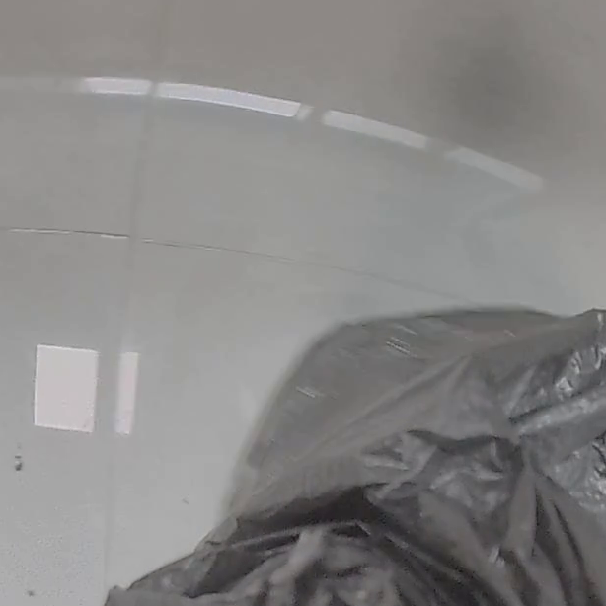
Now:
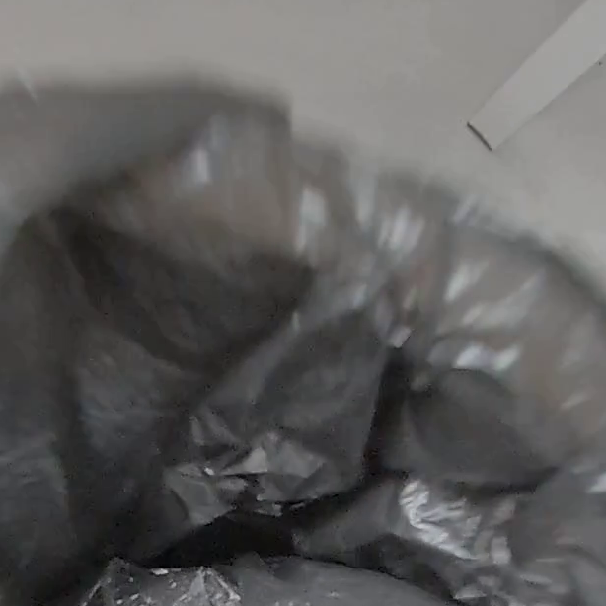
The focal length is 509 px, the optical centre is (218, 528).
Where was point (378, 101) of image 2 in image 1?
out of view
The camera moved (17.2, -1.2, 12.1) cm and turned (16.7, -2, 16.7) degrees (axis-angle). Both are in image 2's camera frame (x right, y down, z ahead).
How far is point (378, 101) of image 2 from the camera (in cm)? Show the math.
In image 1: out of view, so can't triangulate
Depth ≈ 24.5 cm
